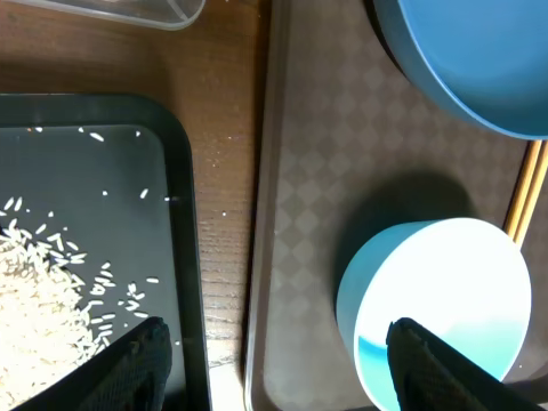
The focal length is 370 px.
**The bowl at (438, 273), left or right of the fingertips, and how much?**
10.7 cm to the right

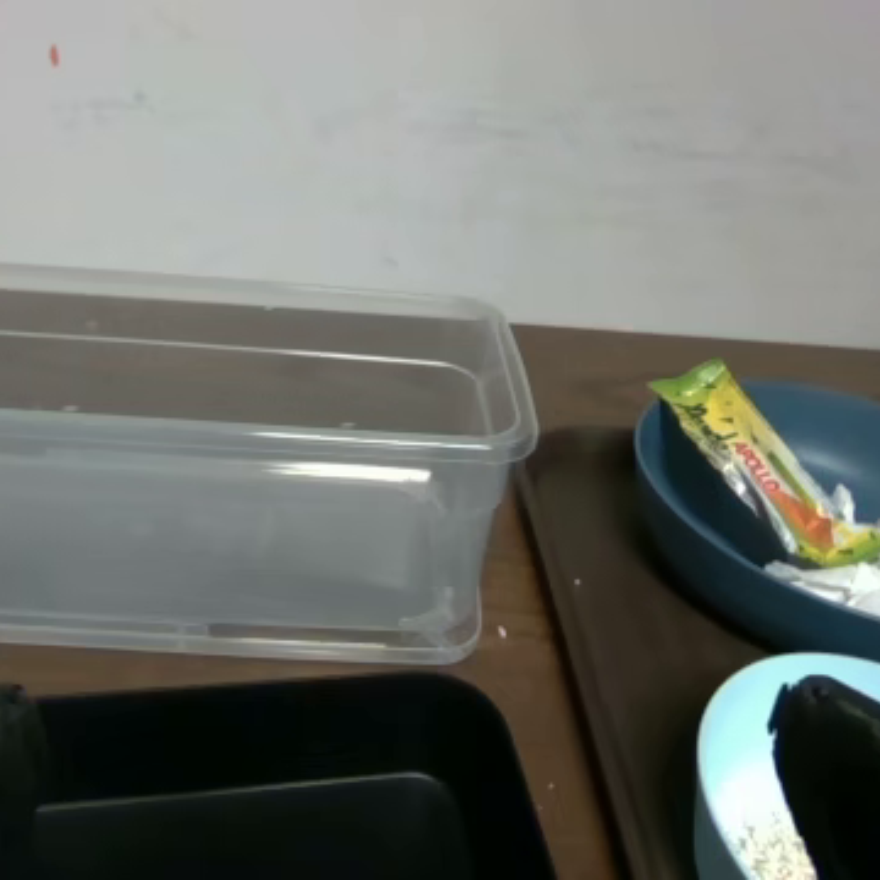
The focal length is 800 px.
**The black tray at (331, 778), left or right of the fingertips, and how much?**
2.5 cm to the left

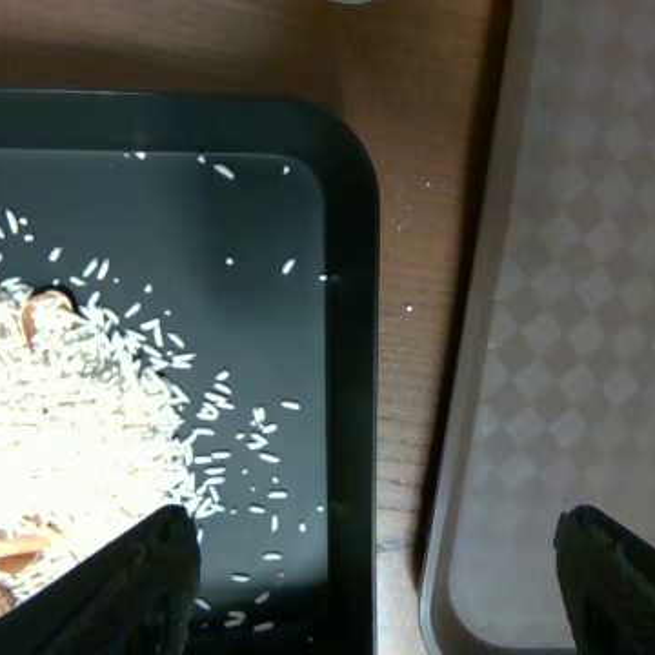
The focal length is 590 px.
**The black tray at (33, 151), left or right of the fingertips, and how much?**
9.9 cm to the left

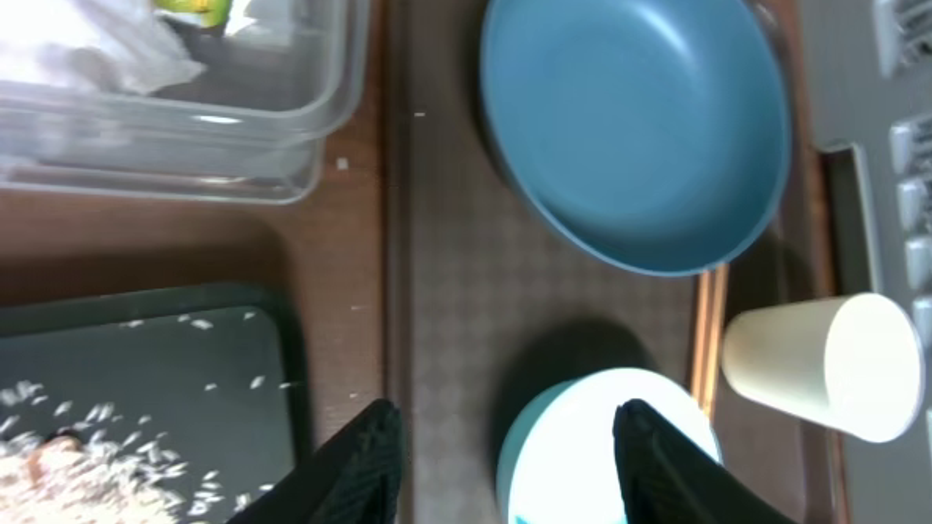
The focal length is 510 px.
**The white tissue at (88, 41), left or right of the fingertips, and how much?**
15.2 cm to the left

